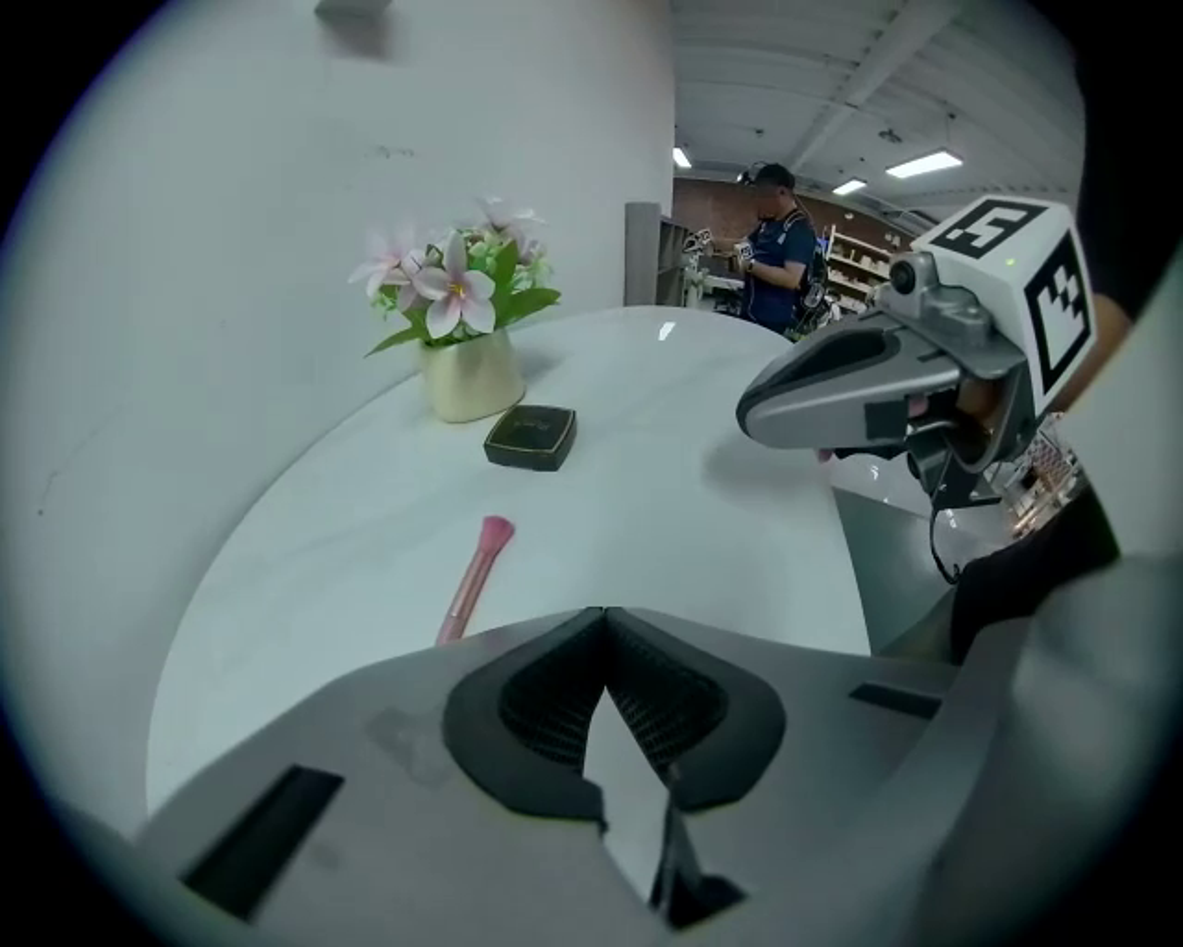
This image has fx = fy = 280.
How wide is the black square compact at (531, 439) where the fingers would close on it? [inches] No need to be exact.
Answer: 3 inches.
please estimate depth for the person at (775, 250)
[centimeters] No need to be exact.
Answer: 113 centimeters.
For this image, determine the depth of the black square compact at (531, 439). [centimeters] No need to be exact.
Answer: 21 centimeters.
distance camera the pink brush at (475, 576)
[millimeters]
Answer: 151 millimeters.
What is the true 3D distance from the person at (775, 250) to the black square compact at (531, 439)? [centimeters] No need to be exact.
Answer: 183 centimeters.
